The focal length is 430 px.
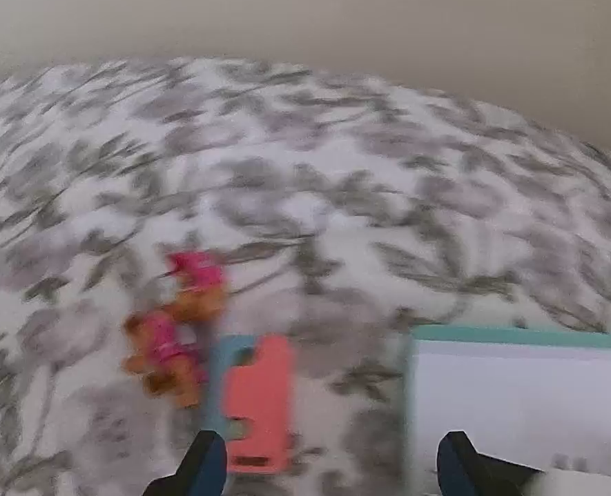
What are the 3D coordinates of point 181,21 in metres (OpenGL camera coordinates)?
(-0.142, 0.267, -0.426)

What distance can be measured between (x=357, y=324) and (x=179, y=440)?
116 millimetres

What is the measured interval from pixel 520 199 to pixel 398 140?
0.110m

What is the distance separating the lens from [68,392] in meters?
0.204

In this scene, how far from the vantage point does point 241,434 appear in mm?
178

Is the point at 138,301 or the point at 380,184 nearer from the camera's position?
the point at 138,301

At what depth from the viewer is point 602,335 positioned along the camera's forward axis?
0.200 metres

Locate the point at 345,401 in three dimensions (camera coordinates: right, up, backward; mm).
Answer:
(20, -78, -208)

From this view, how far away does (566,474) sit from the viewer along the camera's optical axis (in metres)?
0.129

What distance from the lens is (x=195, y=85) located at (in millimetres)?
392

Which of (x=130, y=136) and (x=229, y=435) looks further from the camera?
(x=130, y=136)

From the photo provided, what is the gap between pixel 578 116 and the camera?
40.4 centimetres

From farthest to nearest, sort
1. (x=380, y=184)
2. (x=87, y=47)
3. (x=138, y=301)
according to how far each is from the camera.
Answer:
(x=87, y=47), (x=380, y=184), (x=138, y=301)

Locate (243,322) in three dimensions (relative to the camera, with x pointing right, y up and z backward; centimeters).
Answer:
(-3.5, -4.1, -23.4)

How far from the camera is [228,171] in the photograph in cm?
31.0

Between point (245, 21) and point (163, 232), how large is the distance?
0.283 meters

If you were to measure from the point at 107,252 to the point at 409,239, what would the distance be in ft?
0.654

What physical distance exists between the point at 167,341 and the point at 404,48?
0.375 m

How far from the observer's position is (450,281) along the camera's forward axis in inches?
10.02

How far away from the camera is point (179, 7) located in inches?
16.31

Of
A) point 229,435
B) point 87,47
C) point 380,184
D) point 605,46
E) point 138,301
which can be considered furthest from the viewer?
point 87,47

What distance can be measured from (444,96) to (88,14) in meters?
0.430
